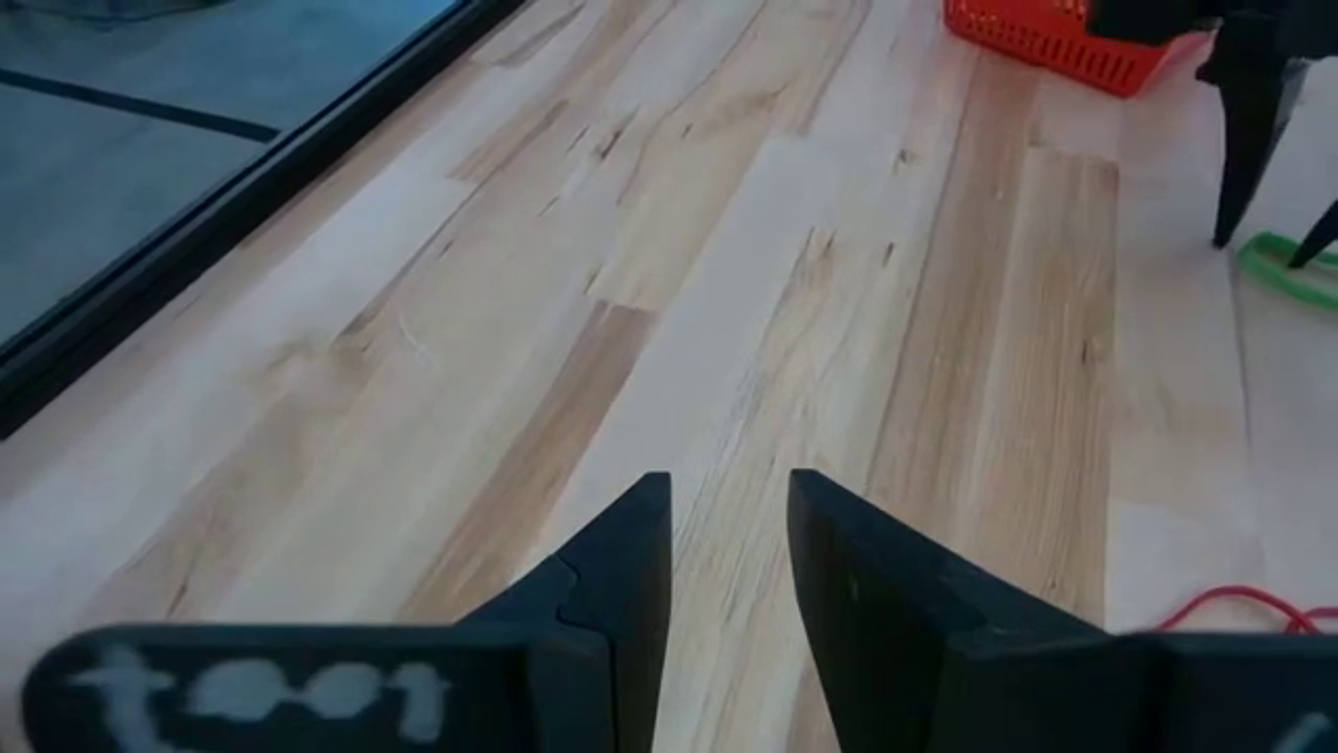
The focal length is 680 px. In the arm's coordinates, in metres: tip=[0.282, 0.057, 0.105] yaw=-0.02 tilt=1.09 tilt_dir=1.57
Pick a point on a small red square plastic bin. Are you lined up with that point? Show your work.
Small red square plastic bin: at (1029, 40)
Going straight down, the gripper lands at: (723, 716)
Error right in the image ≈ 0.194 m
Error up in the image ≈ 0.354 m
Image right, in the arm's axes = (cos(yaw), sin(yaw)) = (cos(-0.02), sin(-0.02)) = (1.000, -0.020)
Image up, in the arm's axes = (-sin(yaw), cos(yaw)) = (0.020, 1.000)
Move = error right × image right + error up × image up = 0.194 × (1.000, -0.020) + 0.354 × (0.020, 1.000) = (0.201, 0.350) m
Target = tip + move = (0.282, 0.057) + (0.201, 0.350) = (0.483, 0.407) m
Distance to move = √(0.201² + 0.350²) = 0.404 m
Lined up (within 0.02 m)? 0.404 ≥ 0.02, so no
